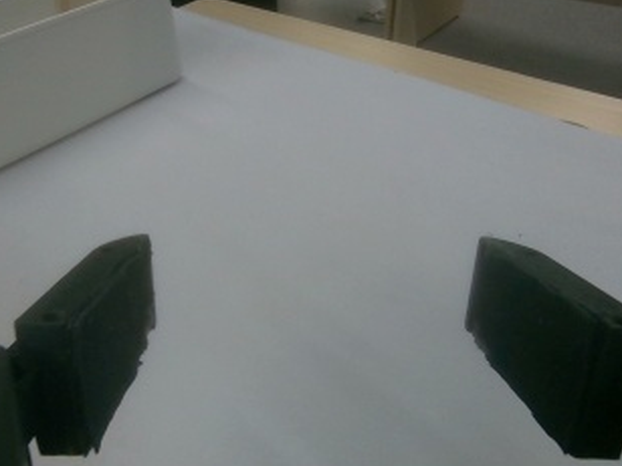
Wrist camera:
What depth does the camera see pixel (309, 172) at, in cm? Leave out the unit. 32.4
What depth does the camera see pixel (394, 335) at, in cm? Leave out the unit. 23.1
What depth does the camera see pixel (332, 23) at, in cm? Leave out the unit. 225.4
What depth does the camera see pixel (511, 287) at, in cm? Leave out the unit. 8.6
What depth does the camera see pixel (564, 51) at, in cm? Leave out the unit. 188.9
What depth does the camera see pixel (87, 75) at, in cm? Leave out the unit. 35.1
